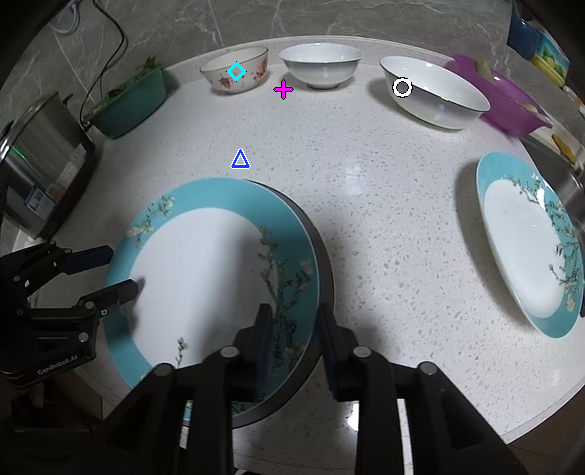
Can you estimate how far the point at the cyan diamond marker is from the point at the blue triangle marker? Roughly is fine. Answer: Roughly 0.16 m.
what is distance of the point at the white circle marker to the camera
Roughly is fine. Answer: About 0.17 m from the camera.
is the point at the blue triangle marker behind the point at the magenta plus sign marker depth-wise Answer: No
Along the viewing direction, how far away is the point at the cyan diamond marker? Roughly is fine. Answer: Around 0.23 m.
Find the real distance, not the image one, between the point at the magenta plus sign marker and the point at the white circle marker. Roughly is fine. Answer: They're about 0.17 m apart.
